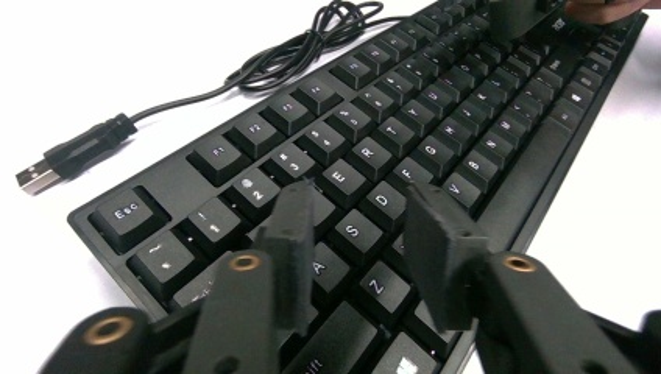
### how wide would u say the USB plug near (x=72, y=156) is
1.2 cm

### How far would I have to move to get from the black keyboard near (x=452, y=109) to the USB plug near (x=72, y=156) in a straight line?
17.6 cm

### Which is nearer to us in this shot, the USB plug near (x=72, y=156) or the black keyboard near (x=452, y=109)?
the USB plug

